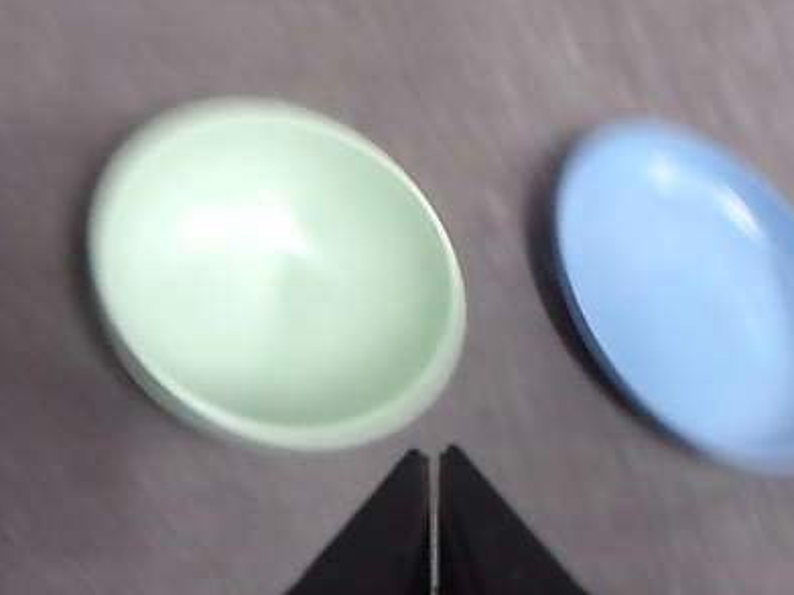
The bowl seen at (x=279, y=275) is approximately 13.8 centimeters in width.
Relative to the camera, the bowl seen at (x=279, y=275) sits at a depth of 37.4 centimeters.
